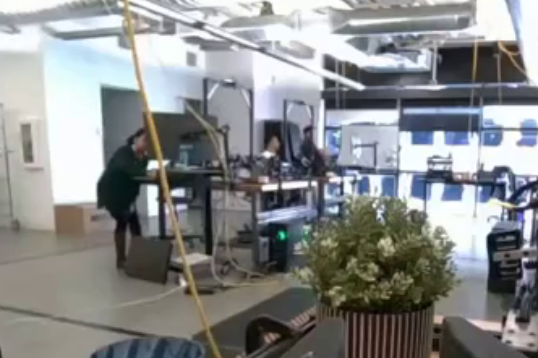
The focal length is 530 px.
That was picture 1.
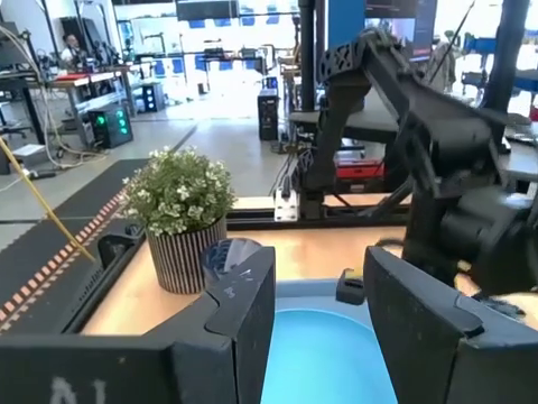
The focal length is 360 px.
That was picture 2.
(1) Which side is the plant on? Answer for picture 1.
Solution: right
